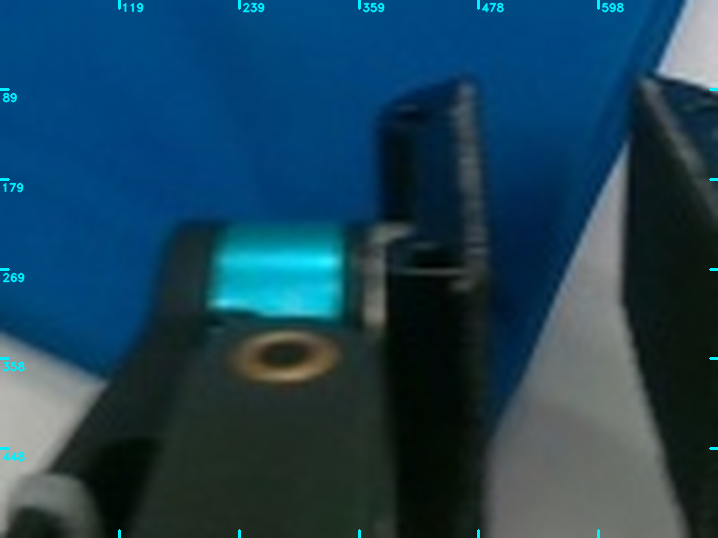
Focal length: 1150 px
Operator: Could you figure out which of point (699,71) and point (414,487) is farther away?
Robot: Point (699,71)
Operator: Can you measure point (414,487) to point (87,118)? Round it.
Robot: Approximately 8 cm
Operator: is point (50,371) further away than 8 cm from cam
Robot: Yes
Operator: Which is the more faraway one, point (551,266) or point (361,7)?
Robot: Point (361,7)
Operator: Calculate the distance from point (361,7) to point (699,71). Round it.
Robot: Approximately 4 cm
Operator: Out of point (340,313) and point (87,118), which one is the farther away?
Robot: Point (87,118)
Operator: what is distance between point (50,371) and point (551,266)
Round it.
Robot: Approximately 6 cm
